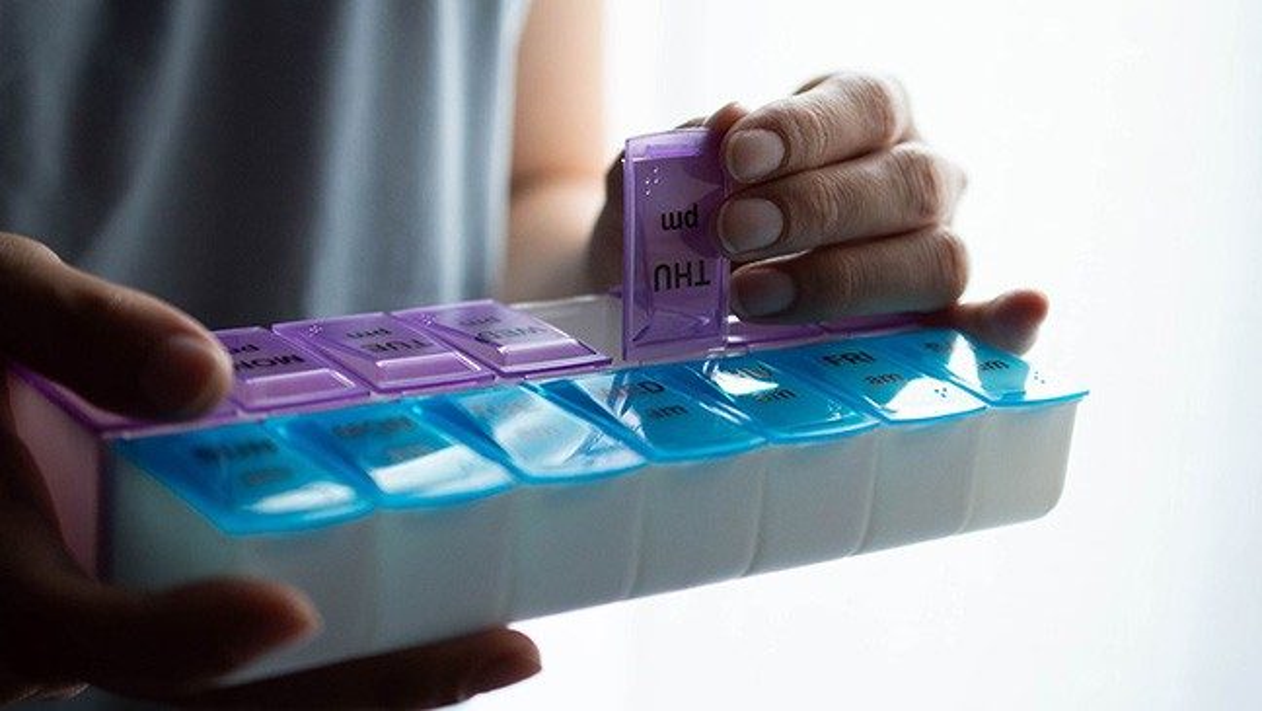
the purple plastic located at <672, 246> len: 4.1 cm.
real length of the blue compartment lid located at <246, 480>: 4.2 cm.
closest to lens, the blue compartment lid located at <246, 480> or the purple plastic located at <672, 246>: The blue compartment lid.
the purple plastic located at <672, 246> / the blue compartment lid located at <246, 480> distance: 11.2 cm.
